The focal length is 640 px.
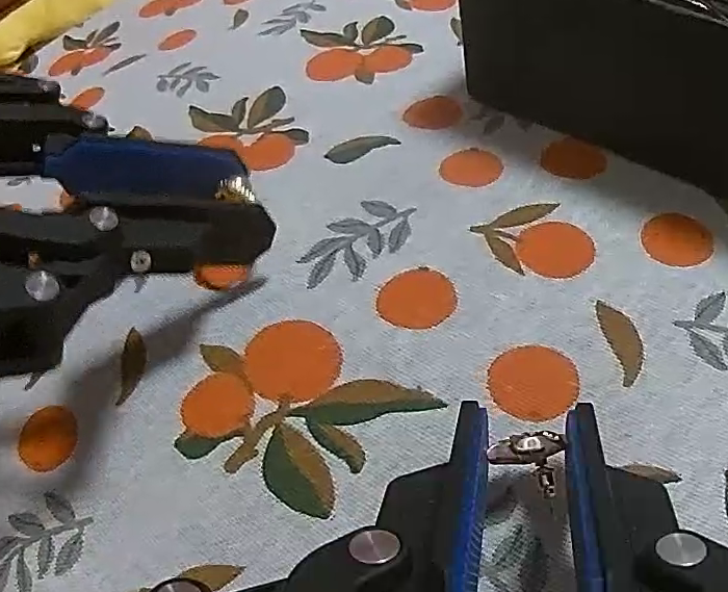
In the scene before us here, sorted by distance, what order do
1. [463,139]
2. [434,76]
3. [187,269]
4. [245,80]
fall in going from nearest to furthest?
[187,269]
[463,139]
[434,76]
[245,80]

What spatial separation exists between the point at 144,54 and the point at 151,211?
7.69 inches

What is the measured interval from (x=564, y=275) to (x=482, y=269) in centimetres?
2.2

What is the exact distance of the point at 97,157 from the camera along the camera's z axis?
164mm

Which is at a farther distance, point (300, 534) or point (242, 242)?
point (242, 242)

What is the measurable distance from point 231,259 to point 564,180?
0.330 feet

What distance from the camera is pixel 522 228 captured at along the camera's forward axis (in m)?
0.177

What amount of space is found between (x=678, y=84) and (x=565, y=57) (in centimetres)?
3.7

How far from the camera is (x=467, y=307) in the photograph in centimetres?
16.3

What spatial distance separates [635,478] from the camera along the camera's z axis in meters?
0.091

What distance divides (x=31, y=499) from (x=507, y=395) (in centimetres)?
12.9

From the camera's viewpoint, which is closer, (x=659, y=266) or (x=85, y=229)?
(x=85, y=229)

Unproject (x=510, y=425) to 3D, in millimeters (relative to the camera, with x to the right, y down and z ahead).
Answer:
(32, 29, 140)

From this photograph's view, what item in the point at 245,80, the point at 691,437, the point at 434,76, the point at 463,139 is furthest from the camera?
the point at 245,80

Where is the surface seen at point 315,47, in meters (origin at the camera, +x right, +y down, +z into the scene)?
(-0.025, -0.108, 0.269)

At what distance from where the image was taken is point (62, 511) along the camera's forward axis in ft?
0.483

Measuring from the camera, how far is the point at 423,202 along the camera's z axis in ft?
0.625

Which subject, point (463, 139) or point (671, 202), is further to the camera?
point (463, 139)

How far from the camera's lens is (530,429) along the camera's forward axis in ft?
0.451

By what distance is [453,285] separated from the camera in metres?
0.168

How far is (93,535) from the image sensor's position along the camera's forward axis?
0.142 meters

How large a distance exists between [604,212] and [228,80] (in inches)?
6.77

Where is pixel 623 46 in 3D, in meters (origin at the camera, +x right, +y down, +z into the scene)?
(0.070, -0.070, 0.159)
